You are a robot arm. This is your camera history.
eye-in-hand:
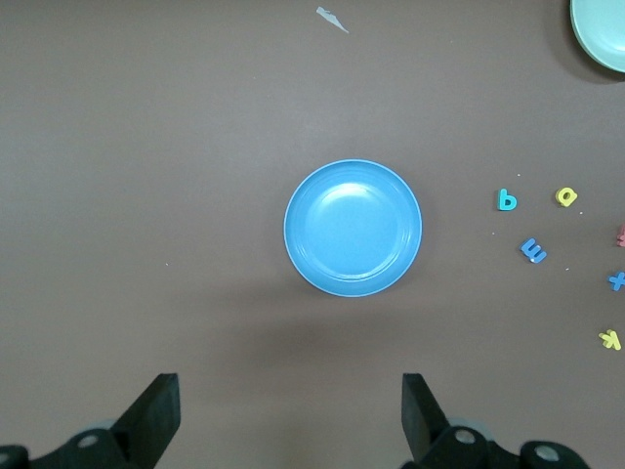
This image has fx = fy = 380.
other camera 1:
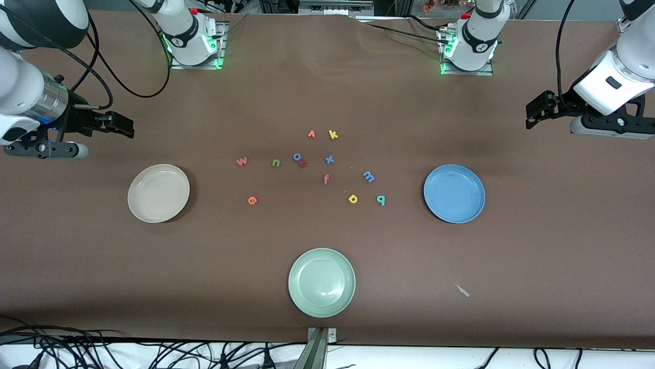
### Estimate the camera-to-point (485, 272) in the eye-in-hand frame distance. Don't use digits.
fifty-seven centimetres

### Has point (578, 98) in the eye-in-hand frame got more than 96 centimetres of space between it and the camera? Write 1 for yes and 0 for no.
0

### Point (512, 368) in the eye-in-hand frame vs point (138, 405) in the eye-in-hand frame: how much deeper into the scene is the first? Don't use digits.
forty-seven centimetres

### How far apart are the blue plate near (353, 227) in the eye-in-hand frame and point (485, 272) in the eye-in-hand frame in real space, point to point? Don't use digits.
twenty-two centimetres

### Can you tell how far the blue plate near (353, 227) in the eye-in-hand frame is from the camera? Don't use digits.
fifty-six centimetres

